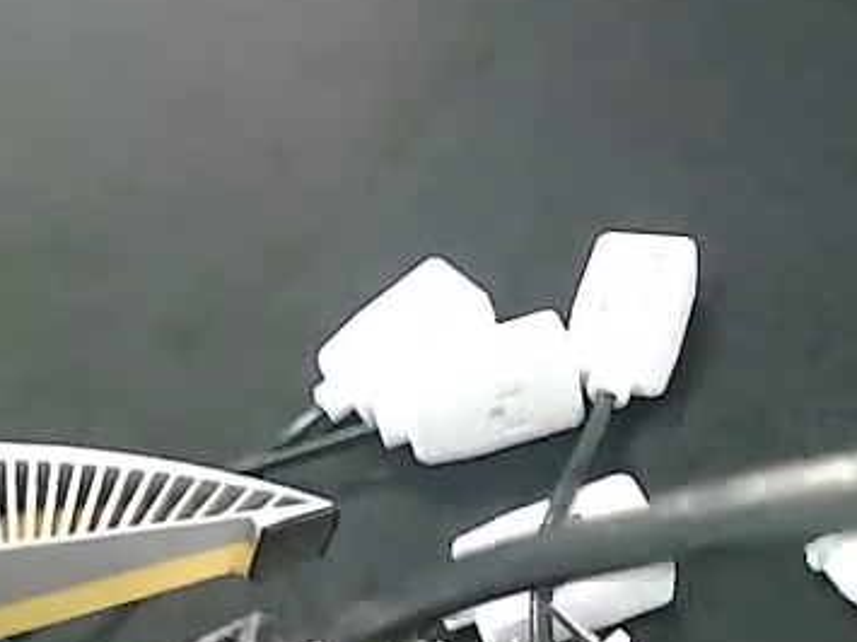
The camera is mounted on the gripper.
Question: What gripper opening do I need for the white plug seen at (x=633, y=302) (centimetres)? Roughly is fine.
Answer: 3 centimeters

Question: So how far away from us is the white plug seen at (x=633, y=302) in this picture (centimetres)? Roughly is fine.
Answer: 29 centimeters

